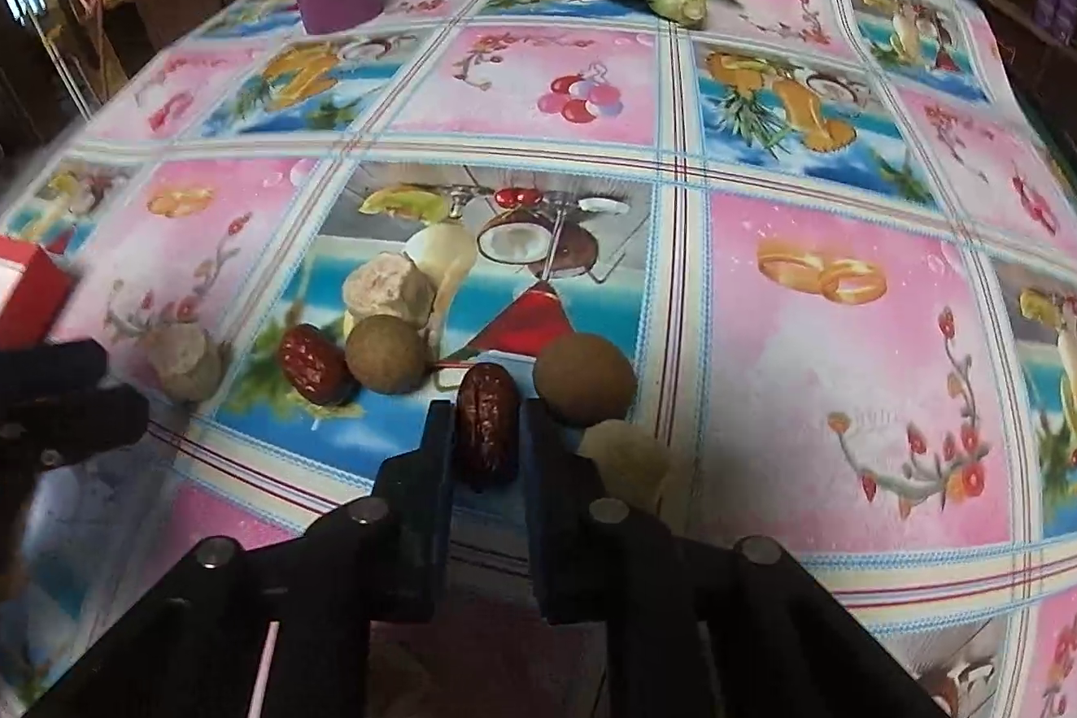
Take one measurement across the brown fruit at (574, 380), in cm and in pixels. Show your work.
Actual size ≈ 2.4 cm
Edges: (536, 390), (631, 367)
Apparent size = sqrt((631 - 536)^2 + (390 - 367)^2) = 98 px
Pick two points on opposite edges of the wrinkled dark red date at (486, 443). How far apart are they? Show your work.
Actual size ≈ 3.1 cm
Edges: (485, 487), (488, 363)
Apparent size = sqrt((488 - 485)^2 + (487 - 363)^2) = 124 px
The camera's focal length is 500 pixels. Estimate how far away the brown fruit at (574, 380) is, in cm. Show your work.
Depth = focal length * actual size / apparent size = 500 * 2.4 / 98 = 12.2 cm
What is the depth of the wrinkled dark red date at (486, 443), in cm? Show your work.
Depth = focal length * actual size / apparent size = 500 * 3.1 / 124 = 12.5 cm
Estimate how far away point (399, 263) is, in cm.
14.9
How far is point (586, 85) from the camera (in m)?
0.228
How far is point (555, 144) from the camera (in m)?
0.201
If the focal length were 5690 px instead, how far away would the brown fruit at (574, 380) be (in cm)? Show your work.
Depth = focal length * actual size / apparent size = 5690 * 2.4 / 98 = 139.3 cm
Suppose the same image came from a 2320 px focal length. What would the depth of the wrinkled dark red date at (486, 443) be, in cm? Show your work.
Depth = focal length * actual size / apparent size = 2320 * 3.1 / 124 = 58.0 cm
